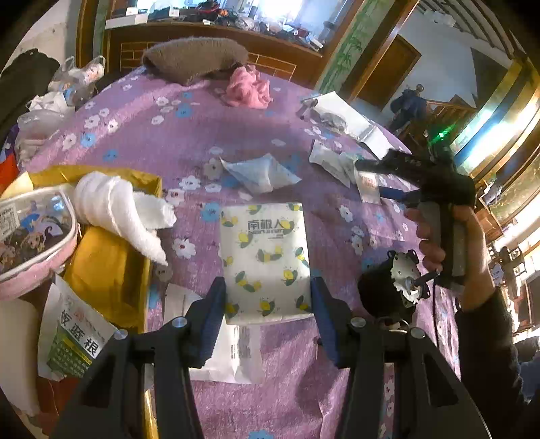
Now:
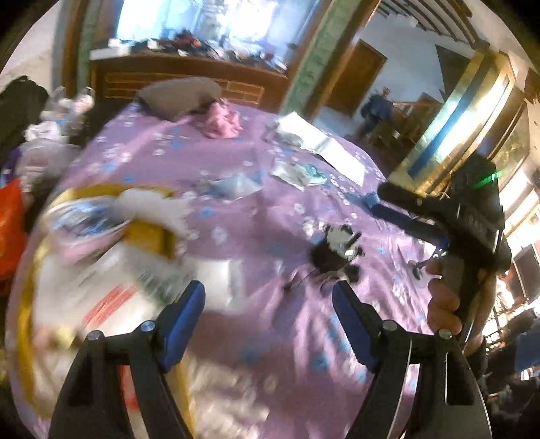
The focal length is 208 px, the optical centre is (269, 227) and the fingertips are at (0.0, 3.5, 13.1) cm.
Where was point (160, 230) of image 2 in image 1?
[125, 246]
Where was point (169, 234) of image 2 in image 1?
[139, 255]
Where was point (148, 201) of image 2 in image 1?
[109, 197]
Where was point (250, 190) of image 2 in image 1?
[281, 181]
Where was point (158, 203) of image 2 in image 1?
[123, 200]
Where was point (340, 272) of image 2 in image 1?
[396, 317]
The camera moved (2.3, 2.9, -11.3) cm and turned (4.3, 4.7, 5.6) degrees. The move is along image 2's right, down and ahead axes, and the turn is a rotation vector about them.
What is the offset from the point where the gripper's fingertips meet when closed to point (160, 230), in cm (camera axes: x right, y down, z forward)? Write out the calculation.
Match in image 1: (125, 246)
Lens distortion: too large to triangulate
Depth by eye ~ 21.7 cm
Right of the camera ~ -12.6 cm
Down from the camera ~ 0.3 cm
From the fingertips = (right, down, depth) - fingertips = (-12.6, 0.3, 21.7) - (0.0, 3.5, 13.1) = (-12.6, -3.2, 8.6) cm
Between the fingers? no
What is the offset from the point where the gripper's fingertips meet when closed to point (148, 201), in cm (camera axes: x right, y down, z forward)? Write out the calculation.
Match in image 1: (109, 197)
Lens distortion: too large to triangulate
Depth by eye ~ 20.6 cm
Right of the camera ~ -13.7 cm
Down from the camera ~ -2.9 cm
From the fingertips = (right, down, depth) - fingertips = (-13.7, -2.9, 20.6) - (0.0, 3.5, 13.1) = (-13.7, -6.4, 7.5) cm
Between the fingers? no
